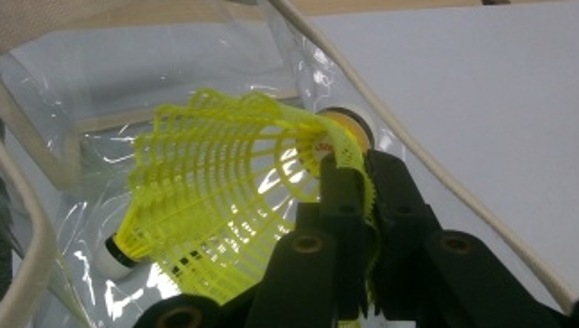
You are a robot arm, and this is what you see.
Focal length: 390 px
The surface at (115, 106) — depth? I need it in meters. Round it. Digits only.
Answer: 0.32
what is distance of the held shuttlecock at (212, 187) to the camera
I need it in meters. Round it. Digits only.
Answer: 0.18
I want to know how far the held shuttlecock at (212, 187) is from the surface at (470, 83). I need it in meters. Round it. Digits only.
Answer: 0.34
depth from camera for the surface at (470, 83)
I need it in meters. Round it. Digits only.
Answer: 0.41
For the surface at (112, 29) and the surface at (382, 205), whose distance to the camera is larger?
Answer: surface at (112, 29)
If I'm looking through this camera, how far away is the surface at (74, 128)? I need it in meters. Round it. Digits only.
Answer: 0.29
Camera distance of the surface at (156, 52)? I need it in meters. Round it. Digits only.
Answer: 0.34
Is it more than 0.026 m from the camera to the surface at (470, 267)? Answer yes or no.
Answer: yes
